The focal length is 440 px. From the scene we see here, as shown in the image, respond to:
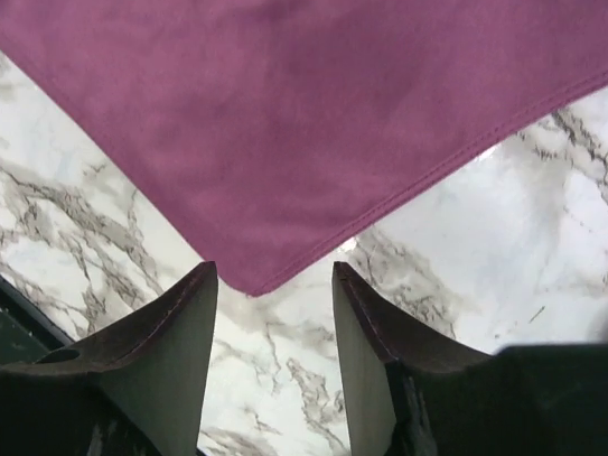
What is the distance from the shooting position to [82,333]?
284 millimetres

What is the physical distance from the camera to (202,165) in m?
0.217

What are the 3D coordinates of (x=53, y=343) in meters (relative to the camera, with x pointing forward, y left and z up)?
(0.291, 0.169, -0.078)

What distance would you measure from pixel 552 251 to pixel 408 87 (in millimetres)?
116

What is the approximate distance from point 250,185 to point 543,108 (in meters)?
0.139

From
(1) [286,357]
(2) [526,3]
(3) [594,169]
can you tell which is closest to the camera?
(2) [526,3]

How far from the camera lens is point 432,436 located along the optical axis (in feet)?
0.183

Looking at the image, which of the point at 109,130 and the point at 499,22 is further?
the point at 109,130

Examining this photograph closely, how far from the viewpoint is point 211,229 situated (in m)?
0.235

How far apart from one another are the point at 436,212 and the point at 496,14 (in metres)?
0.092

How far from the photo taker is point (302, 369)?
0.283m

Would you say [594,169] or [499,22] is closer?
[499,22]

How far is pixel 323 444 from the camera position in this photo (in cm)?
31.9

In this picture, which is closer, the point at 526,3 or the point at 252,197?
the point at 526,3

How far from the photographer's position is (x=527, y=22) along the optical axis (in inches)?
6.99

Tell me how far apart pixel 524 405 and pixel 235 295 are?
0.233 meters

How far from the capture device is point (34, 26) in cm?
18.9

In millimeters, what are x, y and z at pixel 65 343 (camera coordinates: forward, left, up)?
(290, 160, -77)

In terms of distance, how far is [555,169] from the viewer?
0.681ft

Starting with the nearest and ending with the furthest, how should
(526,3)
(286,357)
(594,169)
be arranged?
(526,3) < (594,169) < (286,357)

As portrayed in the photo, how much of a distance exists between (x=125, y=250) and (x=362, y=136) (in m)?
0.147

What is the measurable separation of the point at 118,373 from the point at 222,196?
166 millimetres

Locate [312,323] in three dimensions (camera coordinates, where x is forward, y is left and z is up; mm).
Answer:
(264, -5, -57)
